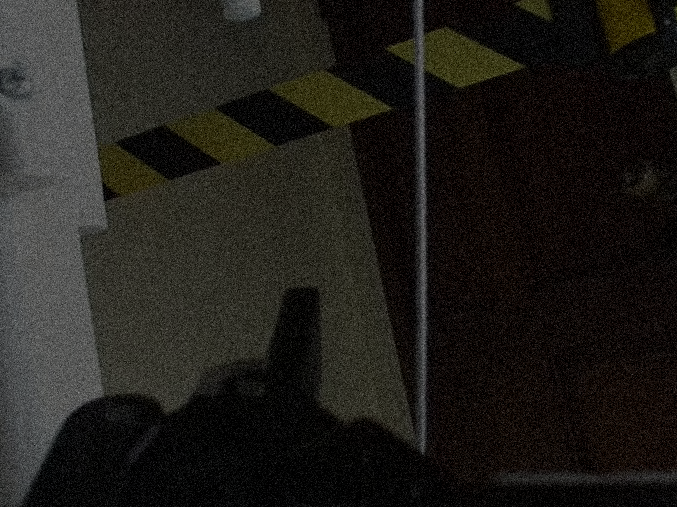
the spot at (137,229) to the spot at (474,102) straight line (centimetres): 74
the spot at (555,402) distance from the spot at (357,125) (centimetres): 79
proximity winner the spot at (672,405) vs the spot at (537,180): spot at (672,405)
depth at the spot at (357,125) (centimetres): 171
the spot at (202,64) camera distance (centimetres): 176
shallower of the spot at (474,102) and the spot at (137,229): spot at (474,102)
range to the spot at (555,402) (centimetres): 126
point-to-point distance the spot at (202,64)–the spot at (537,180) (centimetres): 91
